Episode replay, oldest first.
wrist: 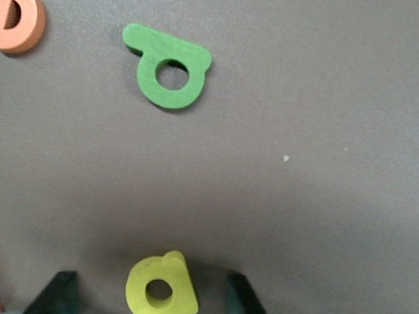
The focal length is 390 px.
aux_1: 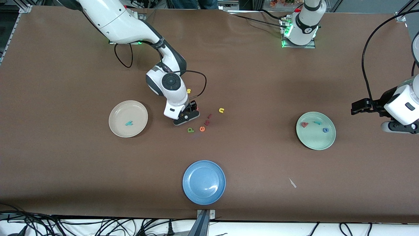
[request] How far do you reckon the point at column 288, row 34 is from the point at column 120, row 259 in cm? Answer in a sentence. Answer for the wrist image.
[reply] Going straight from the point at column 288, row 34 to the point at column 120, row 259 covers 10.6 centimeters.
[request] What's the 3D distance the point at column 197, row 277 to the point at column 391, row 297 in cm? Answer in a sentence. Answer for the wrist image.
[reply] In the real scene, the point at column 197, row 277 and the point at column 391, row 297 are separated by 7.6 centimeters, point to point.
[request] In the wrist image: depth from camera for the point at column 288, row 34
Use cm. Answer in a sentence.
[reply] In camera coordinates, the point at column 288, row 34 has a depth of 14.3 centimeters.
